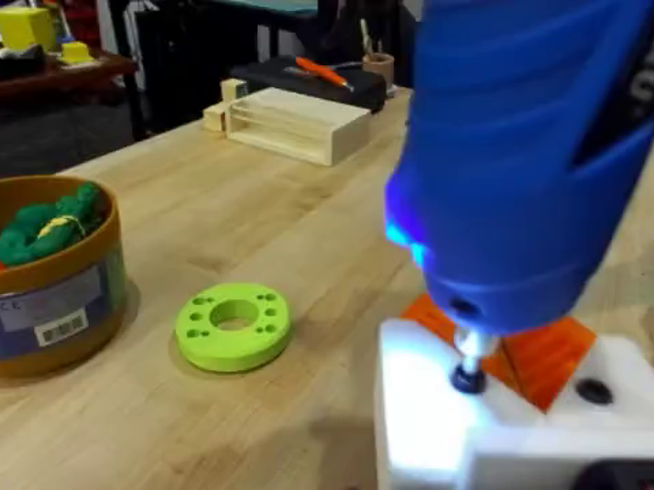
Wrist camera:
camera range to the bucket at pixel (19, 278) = 308mm
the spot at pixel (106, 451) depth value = 314mm
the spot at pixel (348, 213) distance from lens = 574mm
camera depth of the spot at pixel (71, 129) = 3101mm
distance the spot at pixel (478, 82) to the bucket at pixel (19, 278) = 308mm
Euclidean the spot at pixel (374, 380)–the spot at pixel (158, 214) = 324mm
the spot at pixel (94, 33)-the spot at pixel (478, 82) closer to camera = The spot at pixel (478, 82)
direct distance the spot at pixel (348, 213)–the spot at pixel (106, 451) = 347mm
